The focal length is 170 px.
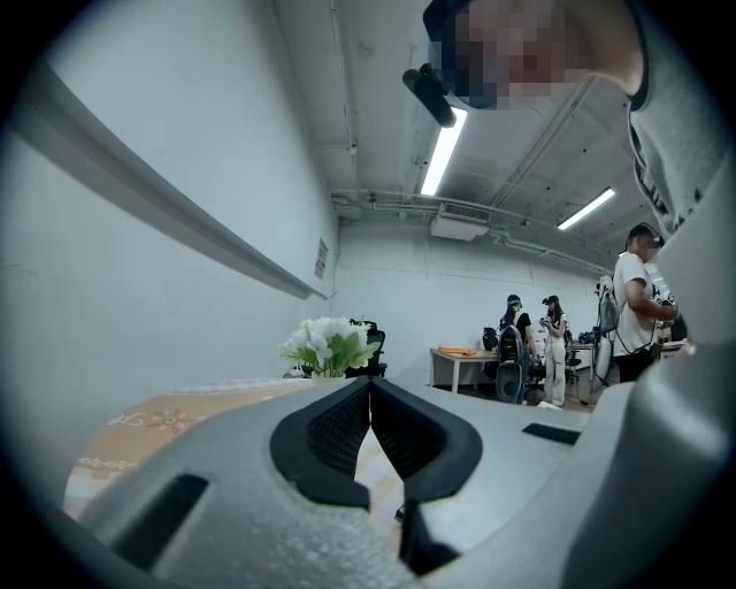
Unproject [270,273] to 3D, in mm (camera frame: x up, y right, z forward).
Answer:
(168, -919, 1526)

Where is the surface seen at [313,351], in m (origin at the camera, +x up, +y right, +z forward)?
(-0.086, -0.076, 0.231)

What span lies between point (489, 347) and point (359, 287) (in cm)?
253.1

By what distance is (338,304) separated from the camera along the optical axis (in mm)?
3060

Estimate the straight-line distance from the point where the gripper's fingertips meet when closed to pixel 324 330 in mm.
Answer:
166

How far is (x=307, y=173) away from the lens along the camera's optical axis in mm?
1682

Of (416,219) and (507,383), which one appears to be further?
(416,219)

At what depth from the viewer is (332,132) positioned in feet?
5.116

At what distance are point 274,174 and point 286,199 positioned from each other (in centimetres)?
27.6

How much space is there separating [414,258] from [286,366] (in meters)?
2.746

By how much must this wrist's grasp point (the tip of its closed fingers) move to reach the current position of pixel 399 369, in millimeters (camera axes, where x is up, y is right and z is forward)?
(-1325, 555, 2726)

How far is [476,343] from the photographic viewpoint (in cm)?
286.6

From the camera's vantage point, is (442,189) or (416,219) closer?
(442,189)

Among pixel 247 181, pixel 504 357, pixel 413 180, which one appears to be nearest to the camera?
pixel 247 181

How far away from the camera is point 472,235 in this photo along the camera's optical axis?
287.7cm

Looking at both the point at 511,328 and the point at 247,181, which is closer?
the point at 247,181

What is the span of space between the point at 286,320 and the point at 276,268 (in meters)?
0.675

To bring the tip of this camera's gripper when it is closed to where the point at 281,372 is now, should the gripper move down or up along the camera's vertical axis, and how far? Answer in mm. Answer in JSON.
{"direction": "down", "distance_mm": 869}

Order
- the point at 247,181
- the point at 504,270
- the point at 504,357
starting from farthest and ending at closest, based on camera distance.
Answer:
the point at 504,270 > the point at 504,357 > the point at 247,181

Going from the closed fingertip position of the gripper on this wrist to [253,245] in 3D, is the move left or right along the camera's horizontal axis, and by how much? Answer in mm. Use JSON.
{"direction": "left", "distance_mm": 788}

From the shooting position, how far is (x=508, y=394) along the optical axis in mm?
1501

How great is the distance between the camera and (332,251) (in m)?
3.012

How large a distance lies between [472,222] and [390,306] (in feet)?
6.761

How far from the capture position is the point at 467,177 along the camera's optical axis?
2271 mm

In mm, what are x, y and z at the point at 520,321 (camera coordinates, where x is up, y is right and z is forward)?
(-373, 1855, 1685)

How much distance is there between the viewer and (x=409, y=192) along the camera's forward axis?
8.211 feet

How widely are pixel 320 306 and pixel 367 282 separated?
0.949m
